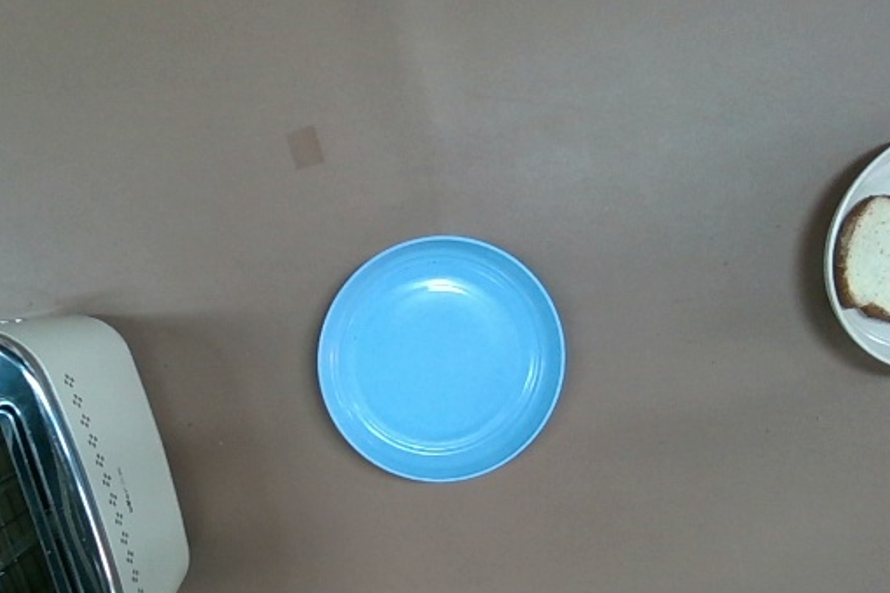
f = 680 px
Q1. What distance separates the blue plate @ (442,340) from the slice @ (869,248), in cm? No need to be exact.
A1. About 36cm apart.

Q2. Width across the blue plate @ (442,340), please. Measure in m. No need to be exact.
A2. The blue plate @ (442,340): about 0.20m.

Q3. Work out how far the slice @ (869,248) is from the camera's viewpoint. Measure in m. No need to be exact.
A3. The depth is 0.55m.

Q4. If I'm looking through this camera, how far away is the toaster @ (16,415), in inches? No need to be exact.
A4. 15in or so.

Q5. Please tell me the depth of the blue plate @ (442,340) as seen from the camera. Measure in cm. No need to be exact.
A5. The depth is 56cm.

